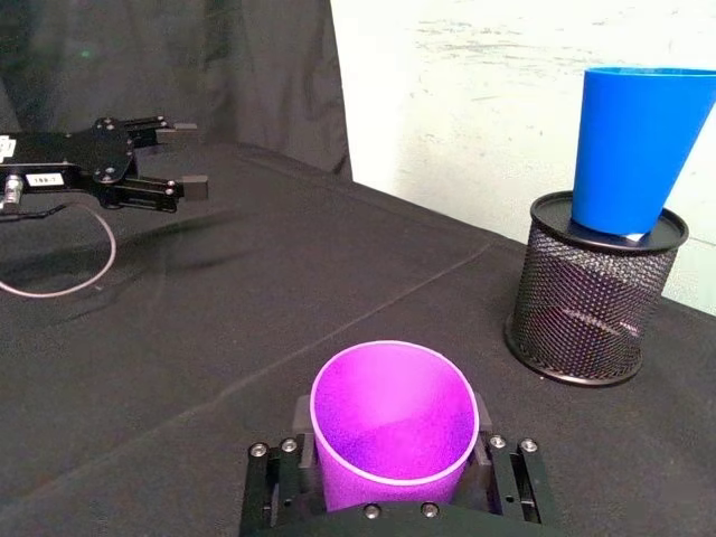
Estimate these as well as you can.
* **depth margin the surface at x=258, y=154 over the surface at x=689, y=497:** 21 inches
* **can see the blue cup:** yes
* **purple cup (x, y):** x=394, y=417
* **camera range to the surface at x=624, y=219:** 9 inches
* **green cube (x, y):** green cube not found
